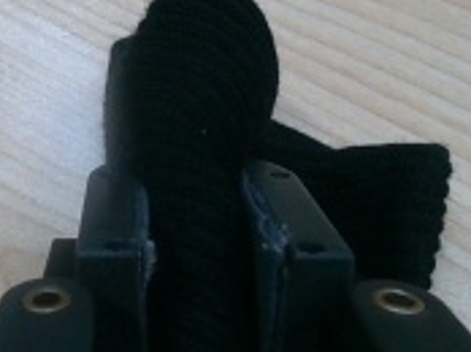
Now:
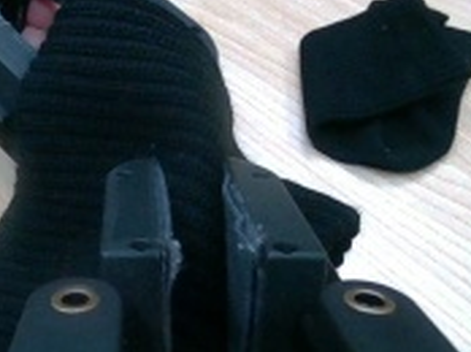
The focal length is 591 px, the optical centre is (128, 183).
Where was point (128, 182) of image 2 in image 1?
moved
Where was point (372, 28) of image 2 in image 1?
out of view
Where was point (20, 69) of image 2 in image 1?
moved
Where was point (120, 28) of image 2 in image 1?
moved
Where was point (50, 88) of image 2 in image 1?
moved
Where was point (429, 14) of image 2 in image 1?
out of view
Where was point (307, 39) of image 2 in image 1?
out of view
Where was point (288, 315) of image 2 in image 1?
on the gripper
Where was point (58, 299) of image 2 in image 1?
on the gripper
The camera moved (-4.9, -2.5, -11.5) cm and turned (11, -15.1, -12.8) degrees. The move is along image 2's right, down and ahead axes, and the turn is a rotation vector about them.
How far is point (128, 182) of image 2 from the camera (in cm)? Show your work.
Same point in image 1: it moved, so can't triangulate
Estimated depth ≈ 9.3 cm
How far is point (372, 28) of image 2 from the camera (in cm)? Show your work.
Same point in image 1: out of view, so can't triangulate
Estimated depth ≈ 30.9 cm
